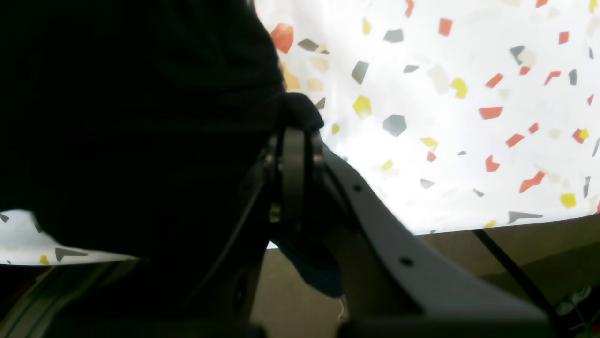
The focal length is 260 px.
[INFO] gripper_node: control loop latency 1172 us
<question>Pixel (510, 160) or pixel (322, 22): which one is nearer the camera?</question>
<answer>pixel (322, 22)</answer>
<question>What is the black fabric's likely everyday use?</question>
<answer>It looks like a garment or cloth, normally used for wearing or covering.</answer>
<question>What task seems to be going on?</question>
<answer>The gripper seems to be handling a piece of dark cloth on a patterned surface.</answer>
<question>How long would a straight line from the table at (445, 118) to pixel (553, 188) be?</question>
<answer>roughly 10.1cm</answer>
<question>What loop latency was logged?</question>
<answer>1172 us</answer>
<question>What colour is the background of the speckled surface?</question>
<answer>White</answer>
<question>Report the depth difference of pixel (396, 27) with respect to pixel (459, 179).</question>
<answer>roughly -3.7cm</answer>
